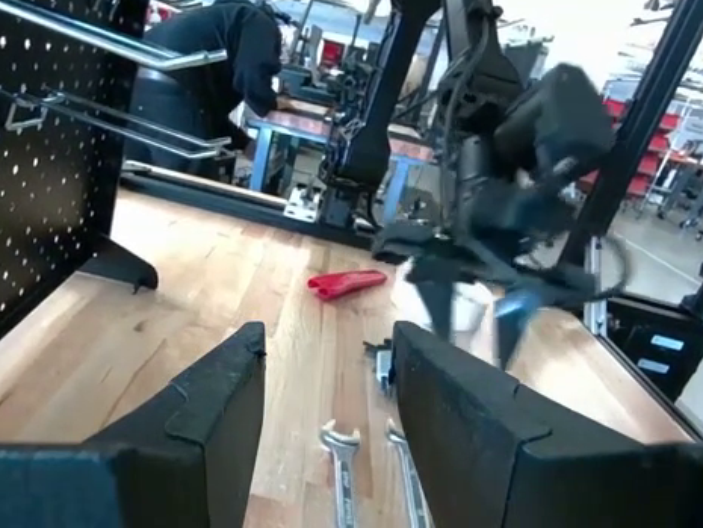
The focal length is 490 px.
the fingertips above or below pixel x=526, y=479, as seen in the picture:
above
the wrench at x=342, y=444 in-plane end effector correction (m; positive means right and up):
(+0.03, -0.18)
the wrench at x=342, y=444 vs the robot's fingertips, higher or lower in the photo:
lower
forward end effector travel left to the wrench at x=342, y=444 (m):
0.18
